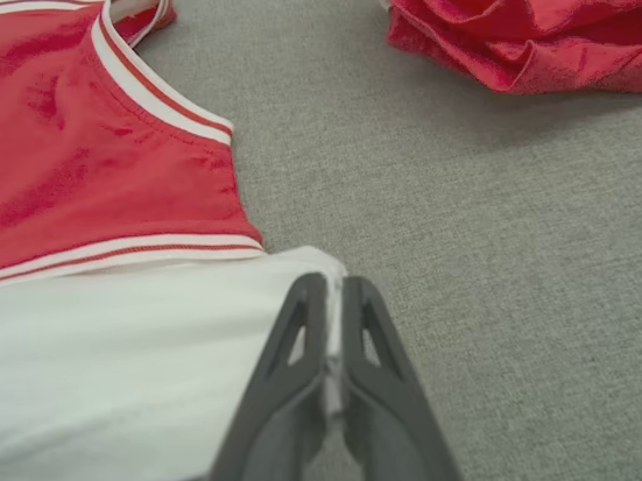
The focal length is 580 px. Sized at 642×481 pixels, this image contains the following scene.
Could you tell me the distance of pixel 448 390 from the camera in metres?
0.156

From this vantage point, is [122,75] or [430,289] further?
[122,75]

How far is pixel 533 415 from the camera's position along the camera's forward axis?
0.149 m

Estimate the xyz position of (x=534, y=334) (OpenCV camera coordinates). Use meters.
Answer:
(0.060, 0.027, 0.164)

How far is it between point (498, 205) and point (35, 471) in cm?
15.7

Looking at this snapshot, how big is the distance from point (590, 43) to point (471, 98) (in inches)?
1.93

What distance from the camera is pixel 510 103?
0.778 ft

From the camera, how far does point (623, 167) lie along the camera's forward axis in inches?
8.05

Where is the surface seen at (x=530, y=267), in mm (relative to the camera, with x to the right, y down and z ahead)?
(64, 8, 178)

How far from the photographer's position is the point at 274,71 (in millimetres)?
281

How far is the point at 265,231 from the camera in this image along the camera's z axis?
20.5 centimetres

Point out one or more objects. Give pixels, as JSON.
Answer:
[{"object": "sleeve", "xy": [34, 374]}]

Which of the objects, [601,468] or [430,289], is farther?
[430,289]

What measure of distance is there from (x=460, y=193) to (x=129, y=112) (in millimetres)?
148

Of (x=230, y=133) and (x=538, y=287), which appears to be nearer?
(x=538, y=287)

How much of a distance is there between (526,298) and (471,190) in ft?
0.160

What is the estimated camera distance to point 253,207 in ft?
0.705

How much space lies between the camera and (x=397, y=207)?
20.3cm
